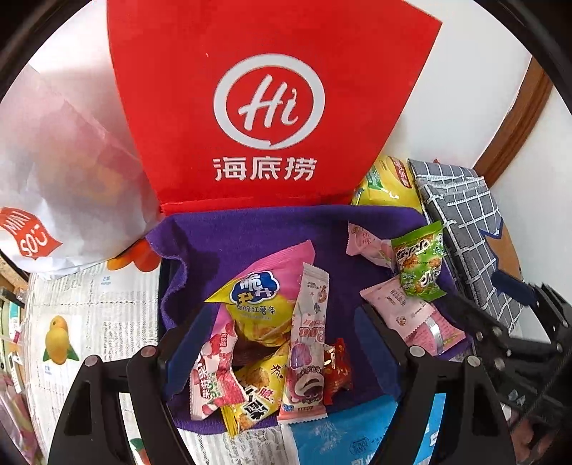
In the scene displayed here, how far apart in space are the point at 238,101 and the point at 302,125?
55mm

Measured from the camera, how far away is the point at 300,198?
232mm

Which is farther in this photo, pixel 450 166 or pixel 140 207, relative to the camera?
pixel 450 166

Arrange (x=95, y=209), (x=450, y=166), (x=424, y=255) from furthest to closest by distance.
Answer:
(x=450, y=166), (x=424, y=255), (x=95, y=209)

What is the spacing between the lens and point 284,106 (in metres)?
0.139

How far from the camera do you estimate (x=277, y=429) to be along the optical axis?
0.493ft

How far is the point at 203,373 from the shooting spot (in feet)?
0.427

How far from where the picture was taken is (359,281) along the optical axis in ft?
0.774

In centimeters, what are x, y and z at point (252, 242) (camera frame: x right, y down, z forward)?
(-3.3, -0.7, 24.0)

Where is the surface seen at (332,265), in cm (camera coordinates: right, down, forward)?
(5.6, 1.9, 24.3)

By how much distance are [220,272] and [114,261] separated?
0.462ft

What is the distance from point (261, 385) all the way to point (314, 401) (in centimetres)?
4.0

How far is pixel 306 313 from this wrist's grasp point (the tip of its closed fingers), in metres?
0.023

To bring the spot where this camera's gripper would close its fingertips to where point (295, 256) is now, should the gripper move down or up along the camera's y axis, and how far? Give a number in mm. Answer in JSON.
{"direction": "up", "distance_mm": 28}

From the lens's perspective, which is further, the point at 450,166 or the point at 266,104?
the point at 450,166

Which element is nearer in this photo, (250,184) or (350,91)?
(350,91)

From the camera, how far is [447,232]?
23.8 cm

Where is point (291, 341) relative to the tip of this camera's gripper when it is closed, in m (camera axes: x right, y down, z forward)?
(0.007, 0.028, 0.011)

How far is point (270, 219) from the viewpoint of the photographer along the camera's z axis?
237mm

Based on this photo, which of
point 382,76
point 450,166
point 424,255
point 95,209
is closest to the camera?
point 382,76

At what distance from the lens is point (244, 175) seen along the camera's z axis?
0.638 ft

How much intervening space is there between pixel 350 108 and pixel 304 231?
14.5 centimetres

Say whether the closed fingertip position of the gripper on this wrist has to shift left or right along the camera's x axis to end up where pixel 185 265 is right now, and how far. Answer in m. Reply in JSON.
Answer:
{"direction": "left", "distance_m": 0.085}

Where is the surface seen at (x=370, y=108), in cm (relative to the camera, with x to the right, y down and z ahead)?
(7.2, -11.4, 14.2)

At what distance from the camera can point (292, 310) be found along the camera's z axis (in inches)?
5.92

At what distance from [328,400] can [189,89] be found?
0.798 feet

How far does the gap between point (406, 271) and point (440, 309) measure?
0.062m
